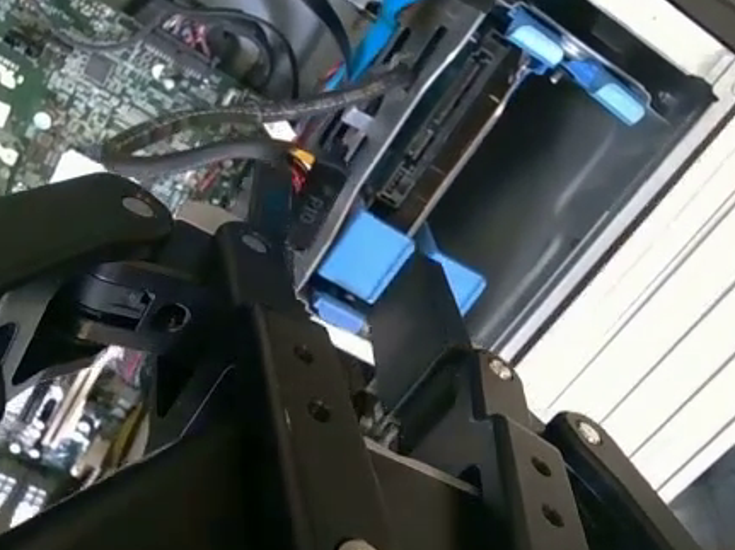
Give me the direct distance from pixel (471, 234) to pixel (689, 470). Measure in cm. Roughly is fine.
About 31 centimetres, straight-line.
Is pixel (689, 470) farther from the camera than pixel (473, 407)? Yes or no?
Yes
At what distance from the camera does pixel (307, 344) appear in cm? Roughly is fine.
Pixel (307, 344) sits about 9 centimetres away.
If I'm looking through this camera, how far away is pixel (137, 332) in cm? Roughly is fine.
That's 11 centimetres.
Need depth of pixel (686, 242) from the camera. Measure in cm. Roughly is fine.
Approximately 40 centimetres.
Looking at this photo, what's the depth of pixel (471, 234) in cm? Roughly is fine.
29 centimetres.
